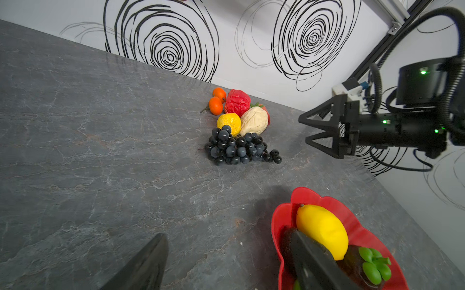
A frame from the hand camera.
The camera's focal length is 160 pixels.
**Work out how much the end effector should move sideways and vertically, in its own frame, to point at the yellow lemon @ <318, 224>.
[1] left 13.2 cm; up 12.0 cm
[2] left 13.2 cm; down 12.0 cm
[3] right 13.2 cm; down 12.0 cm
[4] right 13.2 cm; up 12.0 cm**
3

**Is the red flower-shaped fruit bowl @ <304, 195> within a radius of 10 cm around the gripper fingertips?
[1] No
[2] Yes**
1

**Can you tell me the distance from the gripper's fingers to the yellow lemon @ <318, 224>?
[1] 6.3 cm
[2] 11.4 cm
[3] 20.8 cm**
3

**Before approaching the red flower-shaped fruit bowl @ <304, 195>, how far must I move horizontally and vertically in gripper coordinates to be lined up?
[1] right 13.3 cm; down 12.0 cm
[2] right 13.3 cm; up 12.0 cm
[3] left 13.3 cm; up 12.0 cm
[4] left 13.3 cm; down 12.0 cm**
1

